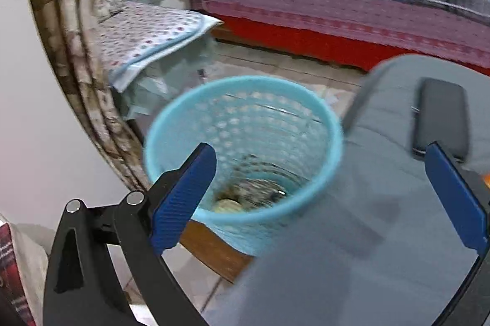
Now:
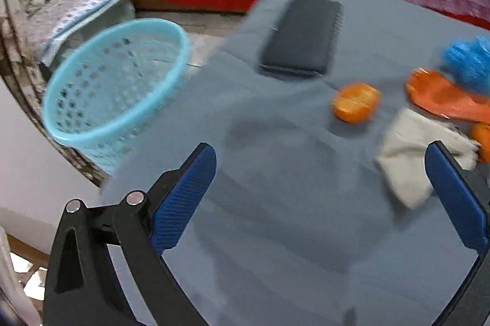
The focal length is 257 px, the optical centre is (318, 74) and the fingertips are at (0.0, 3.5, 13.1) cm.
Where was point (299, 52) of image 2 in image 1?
[447, 139]
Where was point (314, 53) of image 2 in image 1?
[458, 140]
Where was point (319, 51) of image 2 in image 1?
[461, 139]
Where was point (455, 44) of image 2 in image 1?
out of view
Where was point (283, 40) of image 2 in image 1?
[429, 126]
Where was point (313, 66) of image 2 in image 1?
[460, 154]
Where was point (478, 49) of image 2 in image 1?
out of view
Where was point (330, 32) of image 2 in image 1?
[464, 119]
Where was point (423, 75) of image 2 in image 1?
out of view
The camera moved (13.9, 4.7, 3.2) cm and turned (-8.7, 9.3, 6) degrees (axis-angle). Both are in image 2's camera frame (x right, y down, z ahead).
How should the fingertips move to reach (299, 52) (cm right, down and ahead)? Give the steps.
In image 1: (447, 139)
Lens distortion: too large to triangulate
Depth ≈ 28.7 cm
Right of the camera = (x - centre x) × depth / focal length = (299 - 318) × 28.7 / 257 = -2.1 cm
Down from the camera = (y - centre y) × depth / focal length = (52 - 74) × 28.7 / 257 = -2.5 cm
From the fingertips = (right, down, depth) - fingertips = (-2.1, -2.5, 28.7) - (0.0, 3.5, 13.1) = (-2.1, -6.0, 15.6) cm
Between the fingers? no
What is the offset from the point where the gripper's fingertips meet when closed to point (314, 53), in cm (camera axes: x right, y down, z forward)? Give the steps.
In image 1: (458, 140)
Lens distortion: too large to triangulate
Depth ≈ 28.8 cm
Right of the camera = (x - centre x) × depth / focal length = (314 - 318) × 28.8 / 257 = -0.4 cm
Down from the camera = (y - centre y) × depth / focal length = (53 - 74) × 28.8 / 257 = -2.4 cm
From the fingertips = (right, down, depth) - fingertips = (-0.4, -2.4, 28.8) - (0.0, 3.5, 13.1) = (-0.4, -5.9, 15.7) cm
Between the fingers? no
